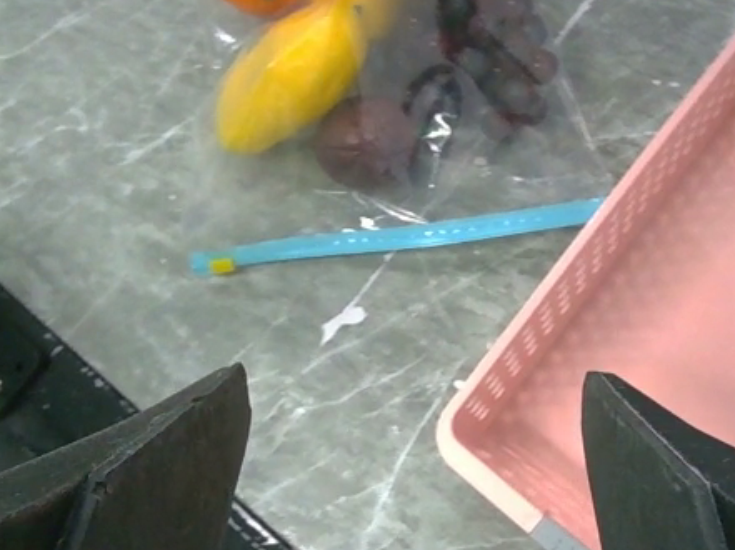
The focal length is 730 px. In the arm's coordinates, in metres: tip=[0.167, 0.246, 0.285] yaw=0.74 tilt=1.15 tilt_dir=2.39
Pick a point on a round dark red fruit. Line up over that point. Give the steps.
Round dark red fruit: at (364, 144)
Spot straight below the gripper: (515, 456)
Error right in the picture ≈ -0.080 m
Error up in the picture ≈ 0.176 m
Picture right, in the arm's axes = (cos(yaw), sin(yaw)) = (cos(0.74), sin(0.74)) = (0.738, 0.674)
Picture up, in the arm's axes = (-sin(yaw), cos(yaw)) = (-0.674, 0.738)
Move = error right × picture right + error up × picture up = -0.080 × (0.738, 0.674) + 0.176 × (-0.674, 0.738) = (-0.178, 0.076) m
New position = tip + move = (0.167, 0.246) + (-0.178, 0.076) = (-0.011, 0.322) m
Distance to move = √((-0.178)² + 0.076²) = 0.194 m
Lined up already (within 0.02 m)? 0.194 ≥ 0.02, so no
